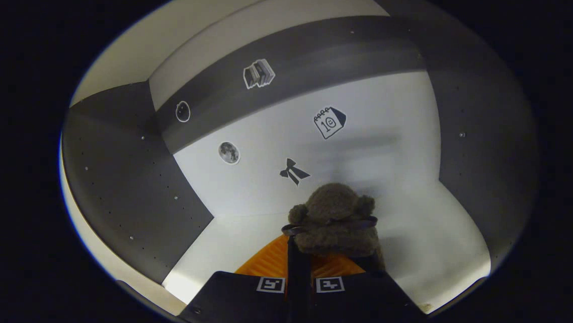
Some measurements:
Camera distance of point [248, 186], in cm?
27.8
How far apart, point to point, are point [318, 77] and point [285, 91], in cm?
4.9
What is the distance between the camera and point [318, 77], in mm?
183
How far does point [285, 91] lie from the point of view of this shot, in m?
0.200
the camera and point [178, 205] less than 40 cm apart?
Yes.
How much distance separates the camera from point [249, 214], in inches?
12.2
